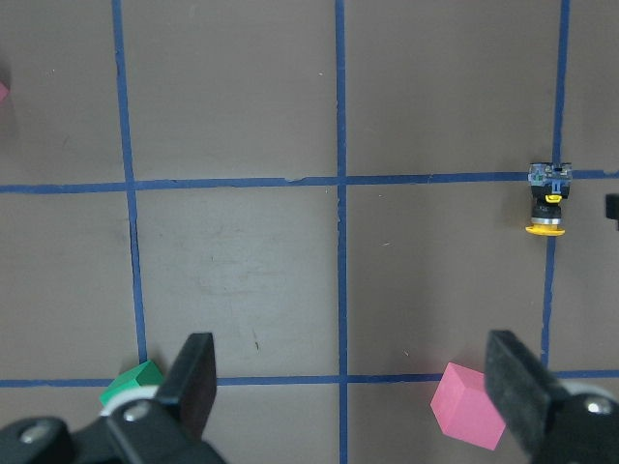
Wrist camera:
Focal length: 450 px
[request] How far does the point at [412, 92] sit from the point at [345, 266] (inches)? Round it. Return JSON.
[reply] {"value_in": 8}
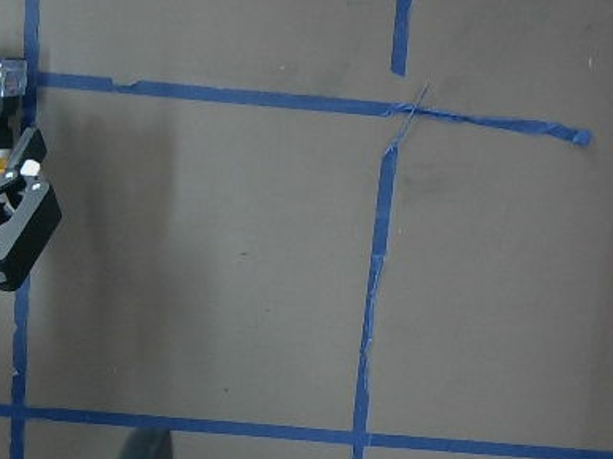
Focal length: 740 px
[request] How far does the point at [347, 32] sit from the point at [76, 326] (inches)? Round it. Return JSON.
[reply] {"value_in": 11}
